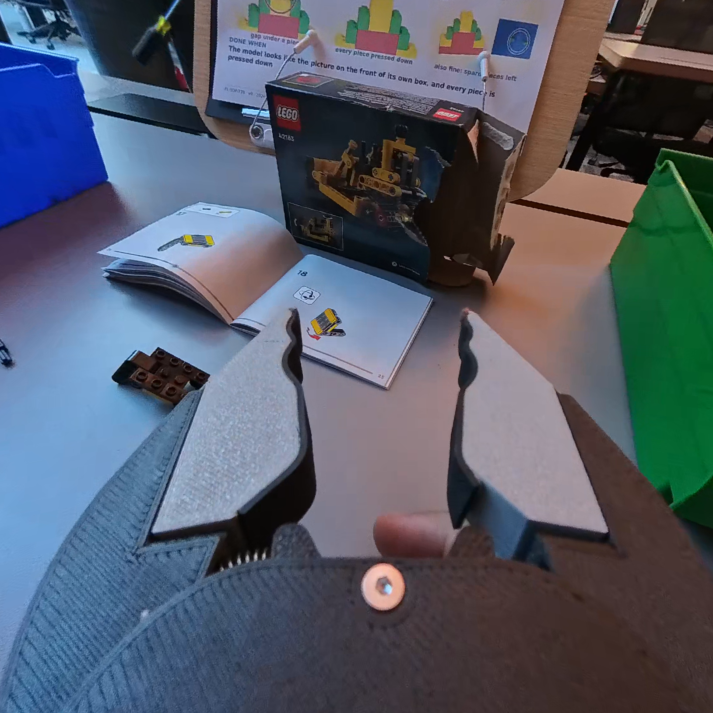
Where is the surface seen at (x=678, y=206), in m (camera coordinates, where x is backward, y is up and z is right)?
(-0.220, 0.102, 0.219)

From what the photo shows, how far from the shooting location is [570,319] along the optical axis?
10.92 inches

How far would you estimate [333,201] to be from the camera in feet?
0.923

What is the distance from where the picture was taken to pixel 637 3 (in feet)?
6.216

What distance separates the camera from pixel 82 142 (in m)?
0.347

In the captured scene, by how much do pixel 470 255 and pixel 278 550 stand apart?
0.298 metres

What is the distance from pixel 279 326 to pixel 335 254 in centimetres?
21.7

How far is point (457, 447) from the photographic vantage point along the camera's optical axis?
7.5cm

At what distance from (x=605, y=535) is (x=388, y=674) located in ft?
0.139

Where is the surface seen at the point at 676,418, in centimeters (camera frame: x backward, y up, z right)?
(-16.6, -3.0, 16.1)

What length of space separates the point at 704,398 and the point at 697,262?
0.275ft

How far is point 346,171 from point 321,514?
229 mm

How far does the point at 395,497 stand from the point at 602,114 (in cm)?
212.5

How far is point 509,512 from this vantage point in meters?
0.063

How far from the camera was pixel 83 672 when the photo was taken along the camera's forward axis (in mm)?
49

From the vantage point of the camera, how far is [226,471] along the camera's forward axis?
0.073 meters

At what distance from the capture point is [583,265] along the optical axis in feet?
1.094

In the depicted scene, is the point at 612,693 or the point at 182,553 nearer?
the point at 612,693

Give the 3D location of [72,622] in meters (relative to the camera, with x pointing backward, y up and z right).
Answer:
(-0.054, -0.037, -0.039)
